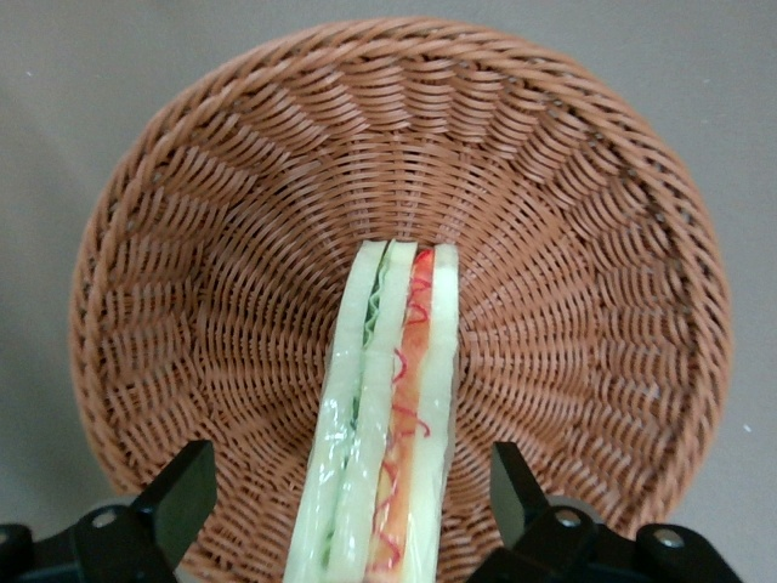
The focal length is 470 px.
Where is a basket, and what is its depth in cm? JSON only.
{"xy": [219, 218], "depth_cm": 23.7}
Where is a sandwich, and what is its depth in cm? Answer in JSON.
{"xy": [390, 413], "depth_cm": 17.8}
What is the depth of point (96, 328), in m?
0.210
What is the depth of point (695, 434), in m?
0.215
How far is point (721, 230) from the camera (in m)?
0.249
